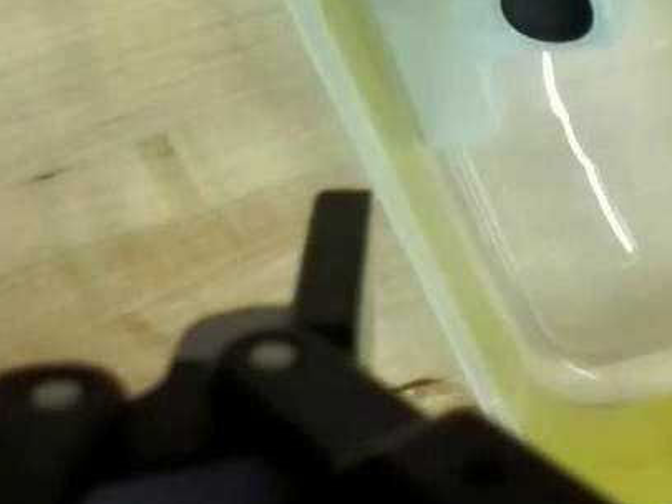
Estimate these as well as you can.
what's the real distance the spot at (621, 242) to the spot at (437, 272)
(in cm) The direct distance between the spot at (621, 242) and the spot at (437, 272) works out to 5.7 cm.
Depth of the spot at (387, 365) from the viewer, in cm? The spot at (387, 365) has a depth from the camera of 38.6 cm.
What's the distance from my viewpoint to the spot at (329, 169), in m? From the lens, the spot at (329, 169) is about 0.341 m away.
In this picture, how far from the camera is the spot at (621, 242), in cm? Looking through the camera, the spot at (621, 242) is about 35.5 cm away.
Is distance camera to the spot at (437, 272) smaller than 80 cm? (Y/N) Y.
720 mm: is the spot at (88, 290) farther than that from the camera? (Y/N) N.
